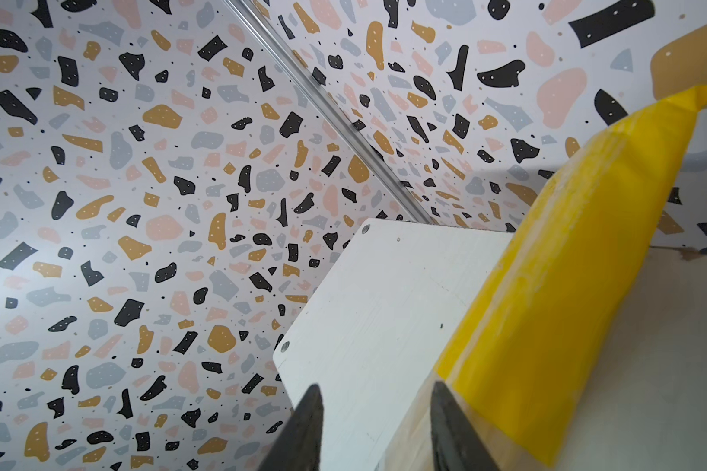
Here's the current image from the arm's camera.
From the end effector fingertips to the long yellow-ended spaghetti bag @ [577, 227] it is 10.4 cm.
